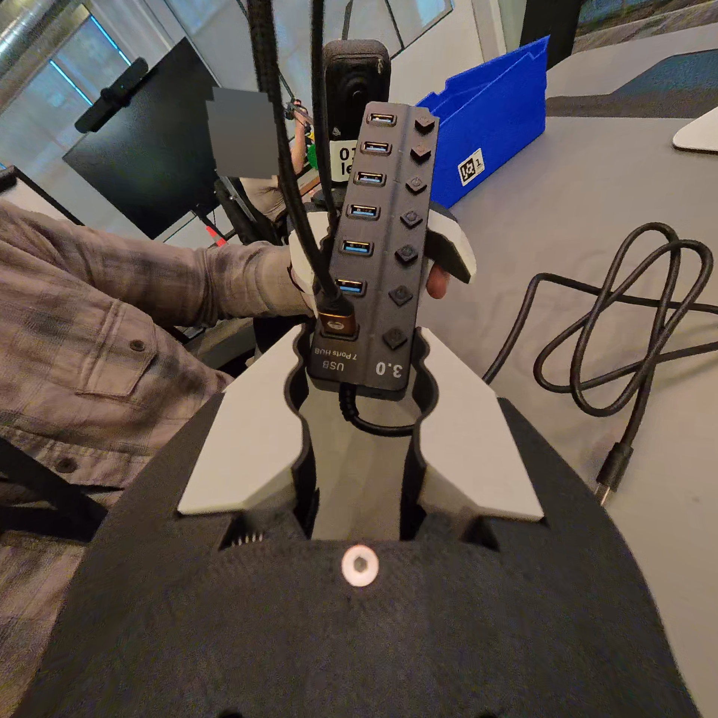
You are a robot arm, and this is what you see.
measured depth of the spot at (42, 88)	138.1 inches
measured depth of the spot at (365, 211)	6.0 inches
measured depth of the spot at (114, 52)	135.8 inches
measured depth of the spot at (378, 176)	6.2 inches
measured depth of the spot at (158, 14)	130.6 inches
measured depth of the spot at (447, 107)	21.8 inches
